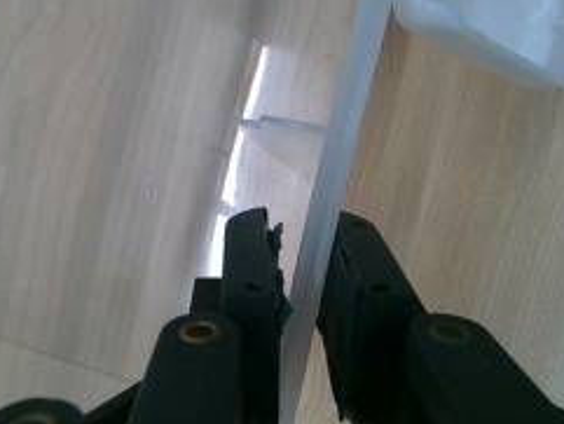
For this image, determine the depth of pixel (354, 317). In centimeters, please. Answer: about 7.9 cm
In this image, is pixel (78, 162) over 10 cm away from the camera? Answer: yep
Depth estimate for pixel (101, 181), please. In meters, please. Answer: about 0.200 m
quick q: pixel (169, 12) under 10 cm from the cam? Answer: nope
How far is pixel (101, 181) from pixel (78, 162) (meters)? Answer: about 0.013 m
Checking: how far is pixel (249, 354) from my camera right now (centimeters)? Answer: about 7.8 cm
